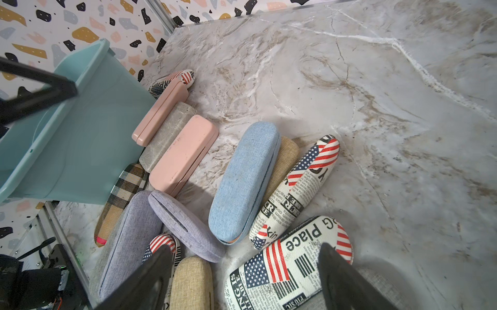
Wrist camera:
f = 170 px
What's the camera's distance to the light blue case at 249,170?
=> 8.6 inches
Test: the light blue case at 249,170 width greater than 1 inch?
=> yes
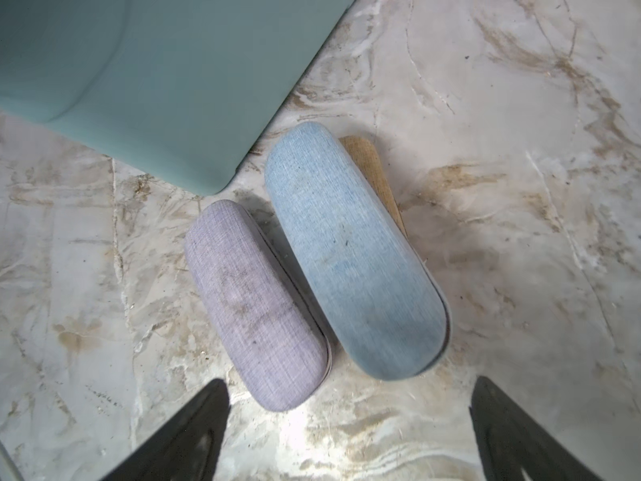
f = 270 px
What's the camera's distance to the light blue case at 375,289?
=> 5.5 inches
